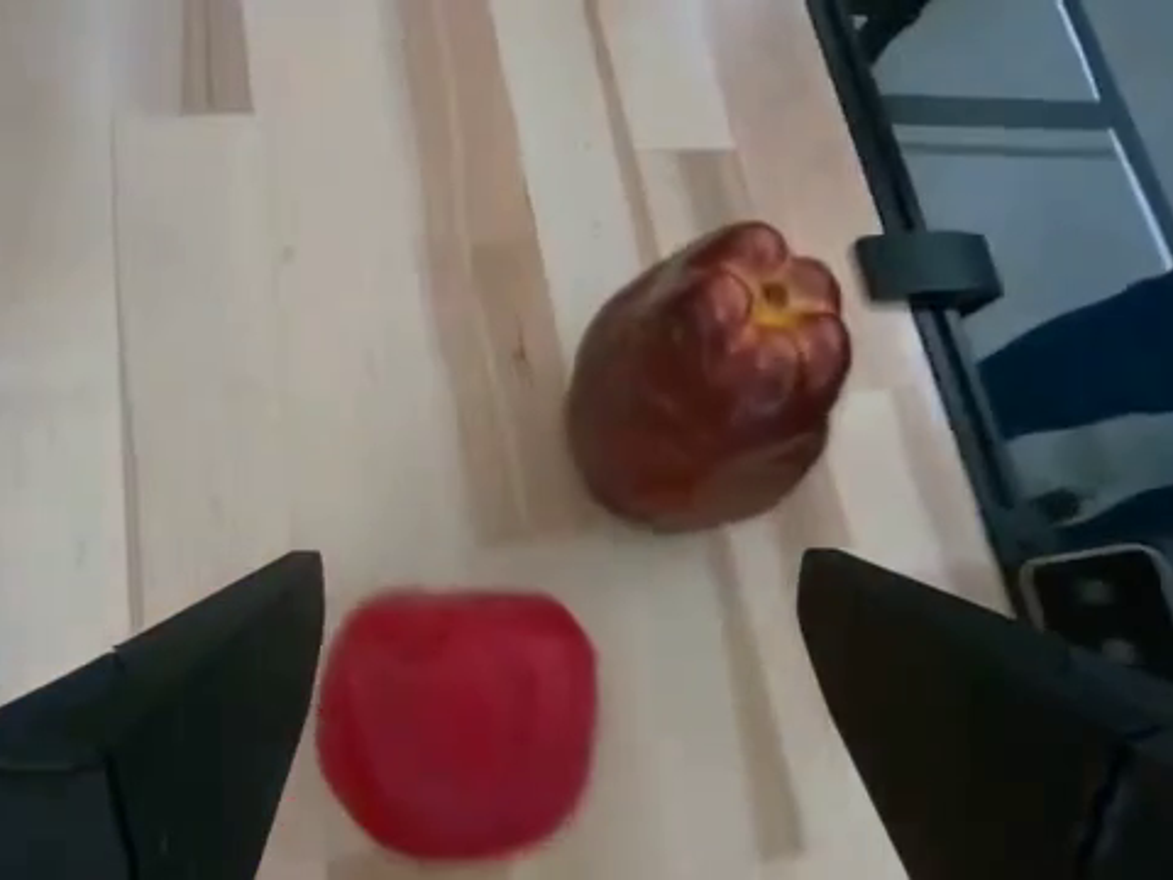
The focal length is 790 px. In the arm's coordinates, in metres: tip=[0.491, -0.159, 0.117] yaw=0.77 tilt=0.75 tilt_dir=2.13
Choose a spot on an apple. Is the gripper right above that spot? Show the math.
Apple: at (455, 724)
Going straight down, the gripper lands at: (491, 651)
Offset right in the image ≈ -0.007 m
Offset up in the image ≈ -0.016 m
Image right, in the arm's axes = (cos(yaw), sin(yaw)) = (cos(0.77), sin(0.77)) = (0.718, 0.696)
Image up, in the arm's axes = (-sin(yaw), cos(yaw)) = (-0.696, 0.718)
Move = offset right × image right + offset up × image up = -0.007 × (0.718, 0.696) + (-0.016) × (-0.696, 0.718) = (0.006, -0.016) m
Goal = tip + move = (0.491, -0.159) + (0.006, -0.016) = (0.497, -0.175) m
Distance to move = √(0.006² + (-0.016)²) = 0.017 m
Lined up (within 0.02 m)? 0.017 < 0.02, so yes
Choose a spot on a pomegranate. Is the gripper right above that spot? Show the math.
Pomegranate: at (707, 377)
Going straight down, the gripper lands at: (491, 651)
Offset right in the image ≈ 0.049 m
Offset up in the image ≈ 0.062 m
Image right, in the arm's axes = (cos(yaw), sin(yaw)) = (cos(0.77), sin(0.77)) = (0.718, 0.696)
Image up, in the arm's axes = (-sin(yaw), cos(yaw)) = (-0.696, 0.718)
Move = offset right × image right + offset up × image up = 0.049 × (0.718, 0.696) + 0.062 × (-0.696, 0.718) = (-0.008, 0.079) m
Goal = tip + move = (0.491, -0.159) + (-0.008, 0.079) = (0.483, -0.080) m
Distance to move = √((-0.008)² + 0.079²) = 0.079 m
Lined up (within 0.02 m)? 0.079 ≥ 0.02, so no
